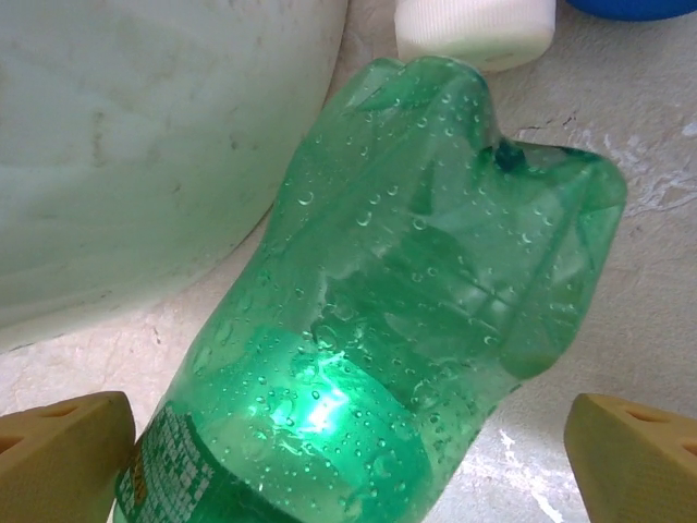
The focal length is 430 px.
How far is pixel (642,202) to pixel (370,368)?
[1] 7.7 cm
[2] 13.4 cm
1
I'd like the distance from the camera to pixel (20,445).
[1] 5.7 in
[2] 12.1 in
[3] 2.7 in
3
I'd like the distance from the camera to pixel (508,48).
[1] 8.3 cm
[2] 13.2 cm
1
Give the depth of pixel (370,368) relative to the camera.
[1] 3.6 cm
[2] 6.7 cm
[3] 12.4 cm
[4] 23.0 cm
2
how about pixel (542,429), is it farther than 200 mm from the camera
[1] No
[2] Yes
1
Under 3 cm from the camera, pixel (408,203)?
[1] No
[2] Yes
1
